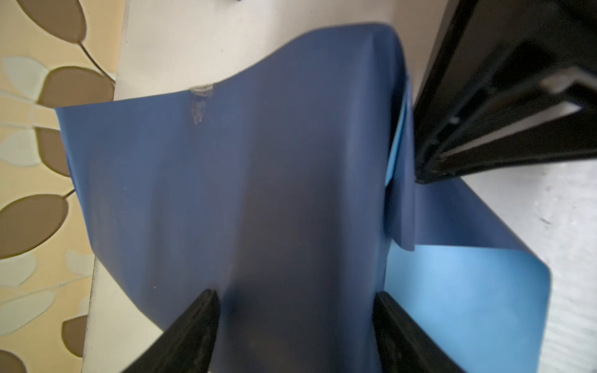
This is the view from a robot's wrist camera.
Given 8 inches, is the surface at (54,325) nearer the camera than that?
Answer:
no
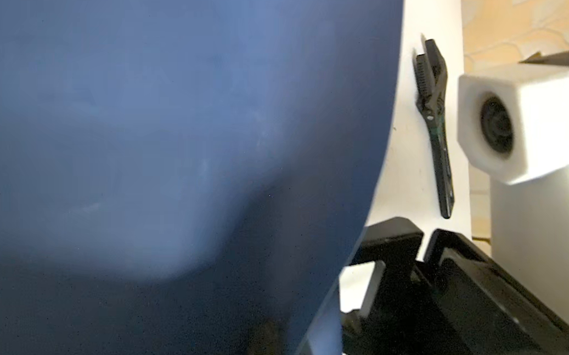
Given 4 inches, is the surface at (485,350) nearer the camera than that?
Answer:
no
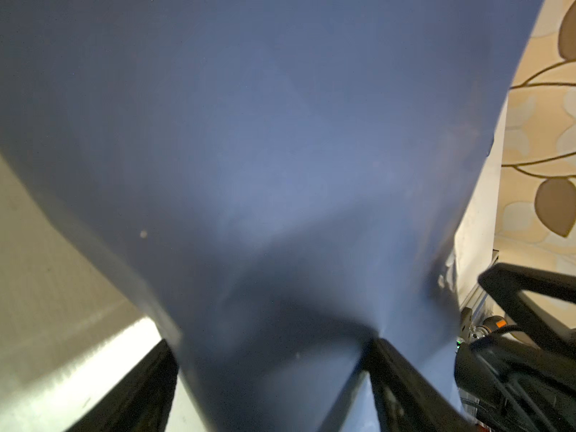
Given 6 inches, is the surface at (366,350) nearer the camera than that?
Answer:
yes
